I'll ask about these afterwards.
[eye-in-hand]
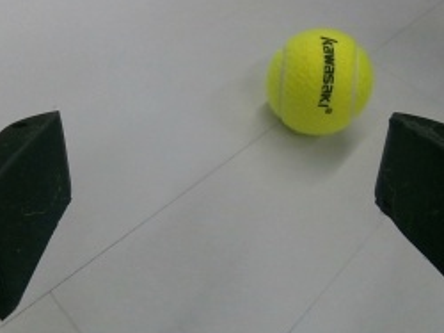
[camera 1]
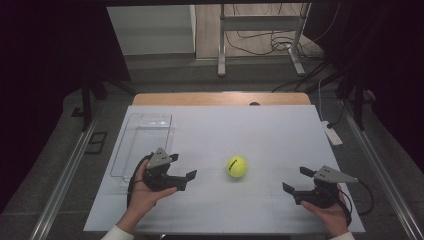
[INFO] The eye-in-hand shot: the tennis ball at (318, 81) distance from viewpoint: 22.0 centimeters
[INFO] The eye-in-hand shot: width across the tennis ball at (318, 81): 6.2 centimeters
